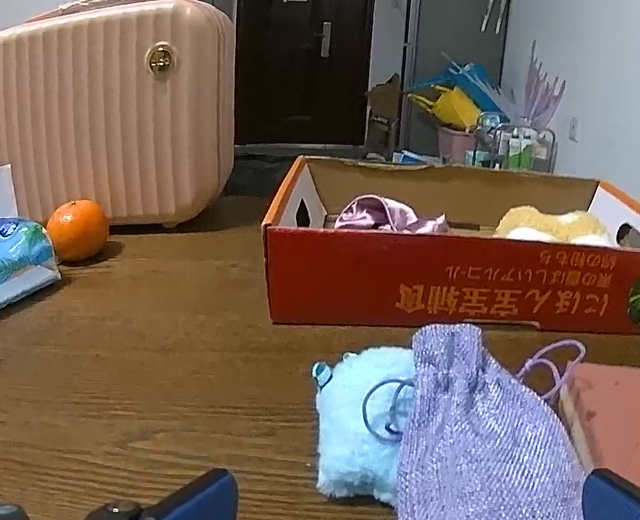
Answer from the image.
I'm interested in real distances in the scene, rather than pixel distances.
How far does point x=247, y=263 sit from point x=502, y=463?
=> 32.6 cm
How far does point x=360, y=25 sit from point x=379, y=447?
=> 469.6 cm
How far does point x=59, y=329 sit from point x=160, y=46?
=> 27.0 cm
